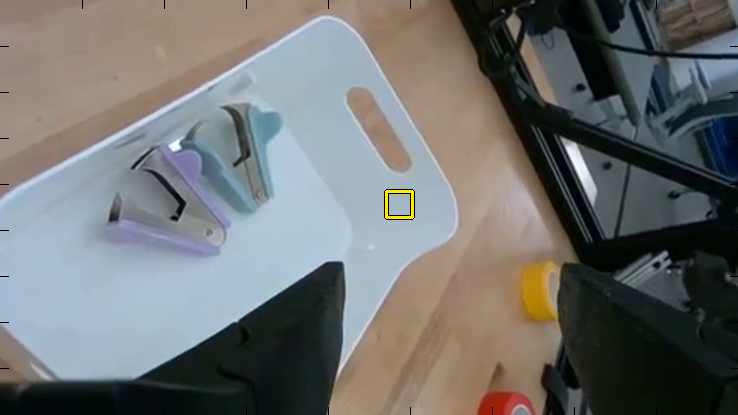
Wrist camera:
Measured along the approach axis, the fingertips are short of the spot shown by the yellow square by 183 mm.
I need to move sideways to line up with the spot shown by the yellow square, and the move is 13 mm to the left.
